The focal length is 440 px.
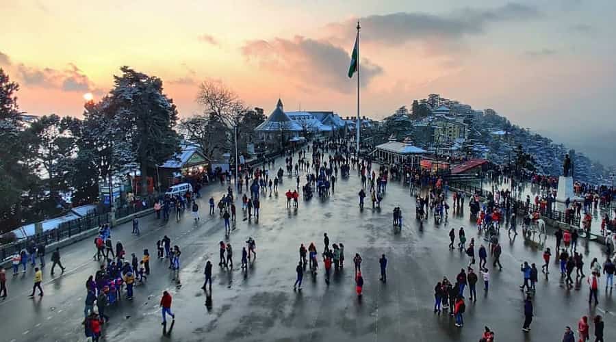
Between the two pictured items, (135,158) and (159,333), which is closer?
(159,333)

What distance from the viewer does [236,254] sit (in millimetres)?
20578

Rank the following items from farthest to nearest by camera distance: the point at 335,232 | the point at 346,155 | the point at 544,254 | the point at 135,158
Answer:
1. the point at 346,155
2. the point at 135,158
3. the point at 335,232
4. the point at 544,254

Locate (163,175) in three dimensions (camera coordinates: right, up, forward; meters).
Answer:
(-13.63, -0.42, 42.00)

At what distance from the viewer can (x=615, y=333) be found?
500 inches

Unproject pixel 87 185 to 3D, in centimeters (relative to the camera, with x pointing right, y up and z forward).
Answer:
(-2143, -143, 4322)

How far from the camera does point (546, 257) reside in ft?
57.3

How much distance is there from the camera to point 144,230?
2550cm

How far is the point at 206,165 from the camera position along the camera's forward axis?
45.2m

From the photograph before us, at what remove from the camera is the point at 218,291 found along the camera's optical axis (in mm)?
16172

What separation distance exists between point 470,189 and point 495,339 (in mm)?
25288

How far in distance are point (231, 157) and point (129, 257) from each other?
31.4m

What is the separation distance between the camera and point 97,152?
41750 millimetres

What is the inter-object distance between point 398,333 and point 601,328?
17.3ft

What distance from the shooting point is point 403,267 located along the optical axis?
1844cm

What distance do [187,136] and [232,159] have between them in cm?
1254

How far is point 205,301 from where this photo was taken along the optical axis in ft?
50.2

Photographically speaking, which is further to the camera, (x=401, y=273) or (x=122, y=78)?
(x=122, y=78)

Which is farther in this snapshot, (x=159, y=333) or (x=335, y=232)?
(x=335, y=232)

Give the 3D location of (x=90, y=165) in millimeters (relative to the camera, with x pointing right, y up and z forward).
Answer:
(-20412, 481, 41562)

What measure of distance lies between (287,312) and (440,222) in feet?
47.3

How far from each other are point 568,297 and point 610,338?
278 cm

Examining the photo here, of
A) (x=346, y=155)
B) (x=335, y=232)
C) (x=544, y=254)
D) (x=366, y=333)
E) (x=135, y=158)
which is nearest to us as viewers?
(x=366, y=333)
